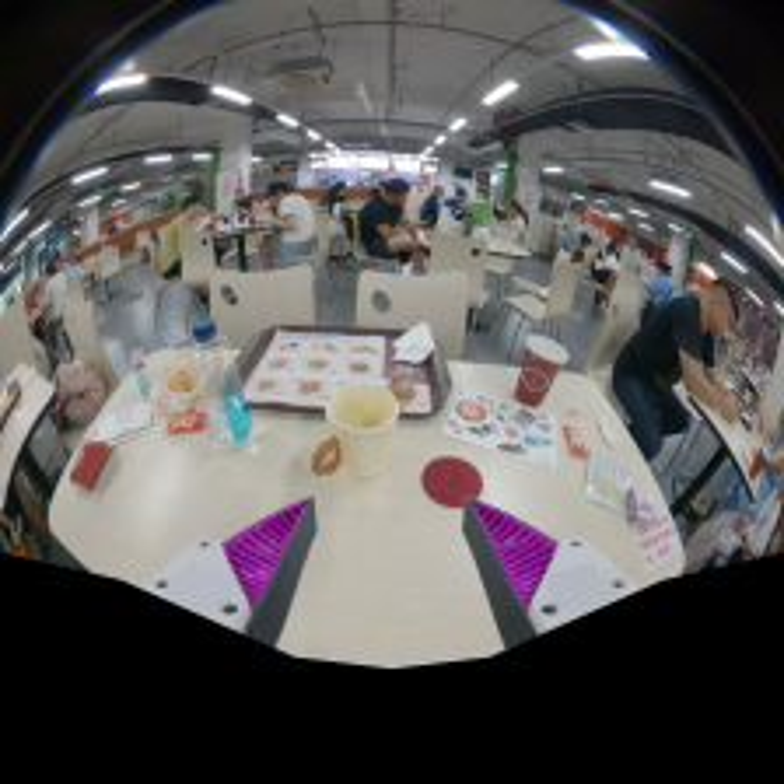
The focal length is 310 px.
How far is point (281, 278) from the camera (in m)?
0.805
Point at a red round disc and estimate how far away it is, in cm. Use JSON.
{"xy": [446, 481], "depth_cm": 42.4}
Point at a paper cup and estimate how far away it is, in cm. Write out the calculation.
Position in the image: (365, 414)
Endpoints: (362, 386), (362, 474)
Span in pixels = 474 - 386 = 88 px
Physical span ~ 11.9 cm
Depth = focal length * physical span / span in pixels = 310 * 11.9 / 88 = 41.9 cm
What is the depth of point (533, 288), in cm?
222.3
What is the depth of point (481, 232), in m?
2.171
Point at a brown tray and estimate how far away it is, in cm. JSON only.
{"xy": [435, 369], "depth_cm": 60.0}
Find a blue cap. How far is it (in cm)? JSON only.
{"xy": [204, 330], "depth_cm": 32.0}
